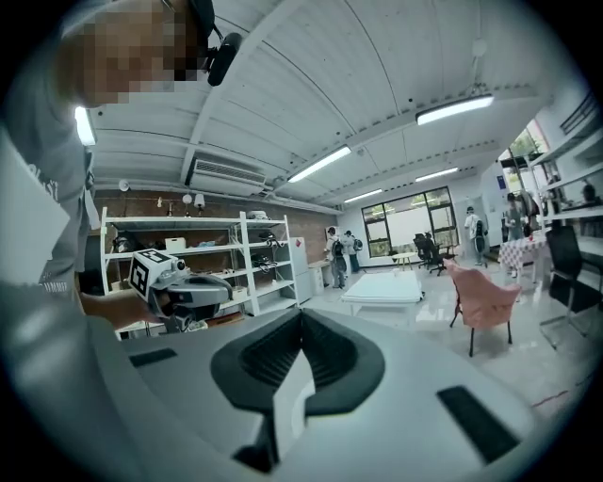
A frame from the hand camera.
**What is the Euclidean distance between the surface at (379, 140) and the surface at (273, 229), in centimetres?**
291 centimetres

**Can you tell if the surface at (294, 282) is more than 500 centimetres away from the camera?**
No

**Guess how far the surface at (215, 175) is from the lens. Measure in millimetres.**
1972 millimetres

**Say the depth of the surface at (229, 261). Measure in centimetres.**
254 centimetres

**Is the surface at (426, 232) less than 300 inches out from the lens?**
Yes

